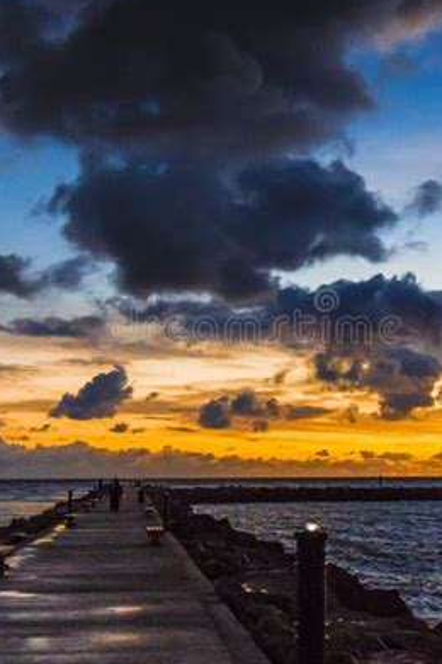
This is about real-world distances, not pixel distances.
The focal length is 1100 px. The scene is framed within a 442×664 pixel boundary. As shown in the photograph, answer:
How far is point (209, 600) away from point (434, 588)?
1777 cm

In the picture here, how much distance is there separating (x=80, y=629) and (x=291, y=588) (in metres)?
5.91

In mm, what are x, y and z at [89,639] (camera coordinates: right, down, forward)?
(-1229, 2879, 10378)

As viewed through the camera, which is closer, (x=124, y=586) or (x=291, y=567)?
(x=124, y=586)

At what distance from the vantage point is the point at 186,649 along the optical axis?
32.0 ft

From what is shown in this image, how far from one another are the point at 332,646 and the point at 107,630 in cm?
223

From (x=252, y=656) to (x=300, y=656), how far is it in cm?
321

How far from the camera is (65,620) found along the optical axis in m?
11.7

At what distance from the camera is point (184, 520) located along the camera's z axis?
32710 millimetres

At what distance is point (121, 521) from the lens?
32343 mm

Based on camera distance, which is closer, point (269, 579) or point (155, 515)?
point (269, 579)

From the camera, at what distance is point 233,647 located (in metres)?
9.75

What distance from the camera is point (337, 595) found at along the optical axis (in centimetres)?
1955

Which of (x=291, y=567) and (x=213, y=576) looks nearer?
(x=213, y=576)

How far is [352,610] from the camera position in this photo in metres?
18.4

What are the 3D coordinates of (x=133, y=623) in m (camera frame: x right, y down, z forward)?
(-0.90, 3.02, 11.42)

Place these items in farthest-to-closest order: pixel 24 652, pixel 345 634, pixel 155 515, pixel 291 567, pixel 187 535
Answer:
pixel 155 515 > pixel 187 535 > pixel 291 567 > pixel 345 634 > pixel 24 652

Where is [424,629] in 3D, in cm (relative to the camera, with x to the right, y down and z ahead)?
(288, 421, 1551)

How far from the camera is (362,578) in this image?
103ft

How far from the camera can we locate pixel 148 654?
9493mm

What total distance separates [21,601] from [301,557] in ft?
26.0

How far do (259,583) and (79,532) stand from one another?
1144 centimetres

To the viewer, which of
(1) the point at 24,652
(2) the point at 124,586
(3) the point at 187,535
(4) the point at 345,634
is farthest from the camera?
(3) the point at 187,535
